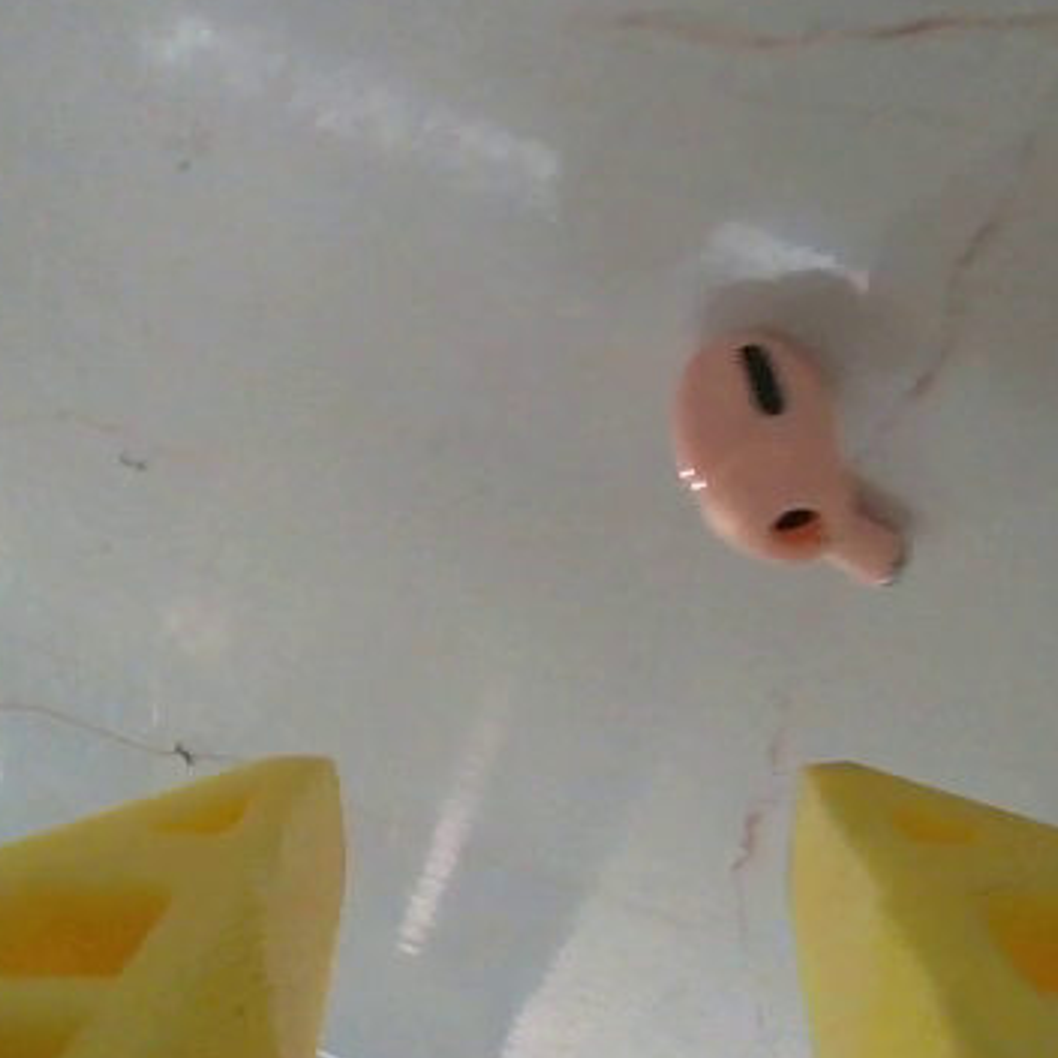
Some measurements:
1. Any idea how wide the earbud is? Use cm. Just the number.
1.4
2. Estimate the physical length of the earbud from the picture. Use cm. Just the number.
2.2
